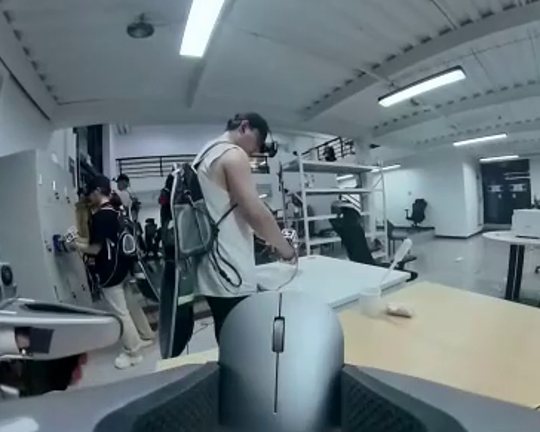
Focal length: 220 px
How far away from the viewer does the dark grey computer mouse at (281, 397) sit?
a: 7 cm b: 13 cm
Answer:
a
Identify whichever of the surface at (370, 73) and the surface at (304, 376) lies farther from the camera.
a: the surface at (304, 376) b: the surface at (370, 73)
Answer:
b
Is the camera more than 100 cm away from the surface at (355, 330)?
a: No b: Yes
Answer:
a
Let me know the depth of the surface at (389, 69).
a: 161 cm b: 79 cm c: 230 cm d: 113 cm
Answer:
c
